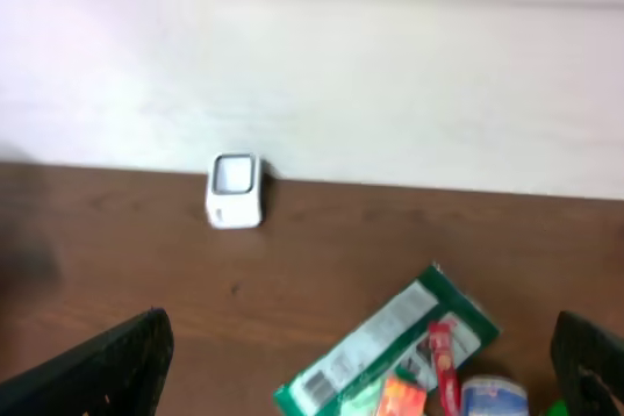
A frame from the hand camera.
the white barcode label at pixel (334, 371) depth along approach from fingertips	284 millimetres.
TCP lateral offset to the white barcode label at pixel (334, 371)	Left: 33 millimetres.
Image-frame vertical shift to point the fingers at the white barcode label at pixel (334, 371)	Down.
